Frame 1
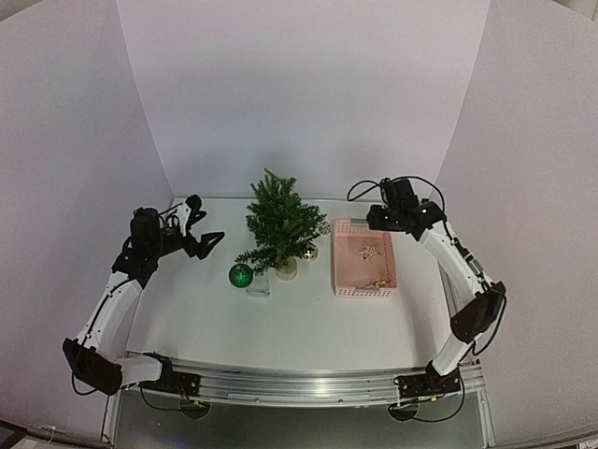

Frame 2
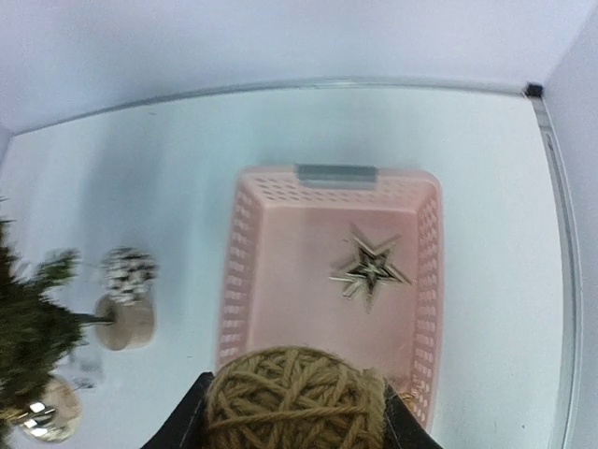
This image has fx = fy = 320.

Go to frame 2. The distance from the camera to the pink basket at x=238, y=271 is 33.7 cm.
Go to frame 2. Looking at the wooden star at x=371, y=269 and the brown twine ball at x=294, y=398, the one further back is the wooden star.
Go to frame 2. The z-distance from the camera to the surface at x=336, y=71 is 43.7 cm.
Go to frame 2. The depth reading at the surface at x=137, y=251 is 42.2 cm.
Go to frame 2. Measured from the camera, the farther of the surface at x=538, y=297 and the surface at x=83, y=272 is the surface at x=83, y=272.
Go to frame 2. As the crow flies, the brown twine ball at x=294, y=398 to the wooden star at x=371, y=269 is 30.1 cm.
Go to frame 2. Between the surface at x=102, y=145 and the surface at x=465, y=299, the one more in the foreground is the surface at x=465, y=299.
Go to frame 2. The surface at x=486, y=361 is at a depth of 30.9 cm.
